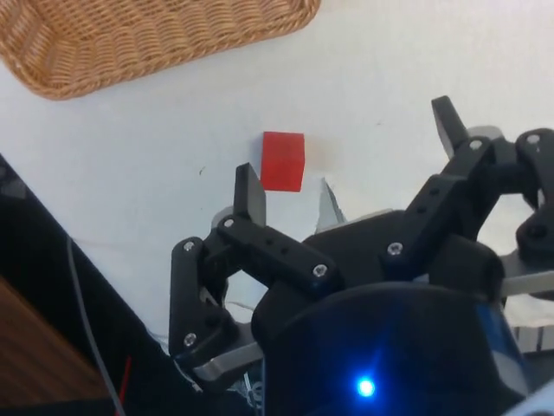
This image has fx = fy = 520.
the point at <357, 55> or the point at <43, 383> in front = point at <357, 55>
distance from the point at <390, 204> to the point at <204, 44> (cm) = 34.3
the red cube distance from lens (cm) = 58.7
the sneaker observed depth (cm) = no sneaker visible
